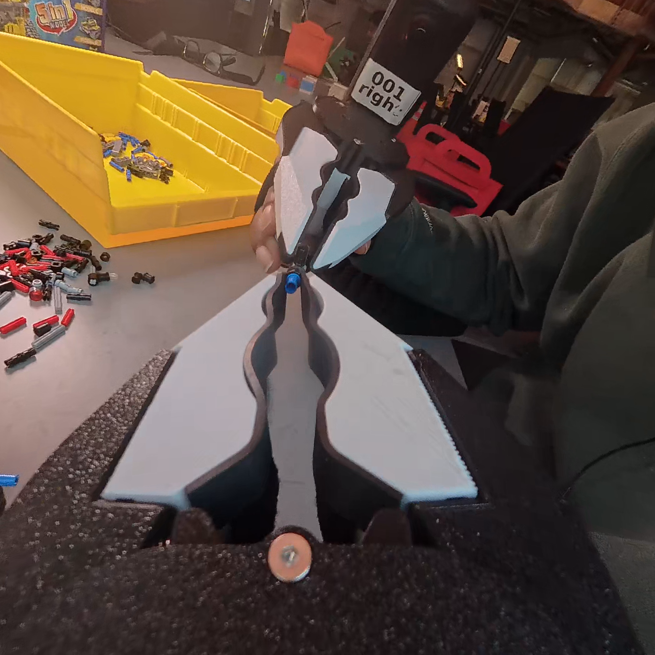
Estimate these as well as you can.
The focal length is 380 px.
How far is the green sleeve located at (484, 256) from me, looking through this camera?
A) 52 millimeters
B) 199 millimeters
C) 388 millimeters
D) 102 millimeters
=> C
how far away is the yellow bin located at (44, 119) from the camera in this shot
A) 149 millimeters
B) 296 millimeters
=> B
Please estimate how far pixel (553, 327) lies from the yellow bin located at (44, 119).
A) 54 millimeters
B) 230 millimeters
C) 475 millimeters
D) 112 millimeters
=> C
Taking depth into account, what's the distance between pixel (363, 403) and the short black connector located at (303, 253)?
A) 47 millimeters
B) 102 millimeters
=> B
What's the distance from my viewpoint to pixel (363, 403)?
A) 302 millimeters
B) 158 millimeters
C) 83 millimeters
=> C
I need to know which is nearer the camera, the short black connector located at (303, 253) or pixel (363, 123).
A) pixel (363, 123)
B) the short black connector located at (303, 253)
=> B
Estimate how far from the lens pixel (553, 327) is.
A) 89 millimeters
B) 354 millimeters
C) 177 millimeters
D) 707 millimeters
=> B
In this picture, how far from the camera is pixel (452, 74)?
A) 1512 millimeters
B) 4909 millimeters
C) 2724 millimeters
D) 8847 millimeters
=> B
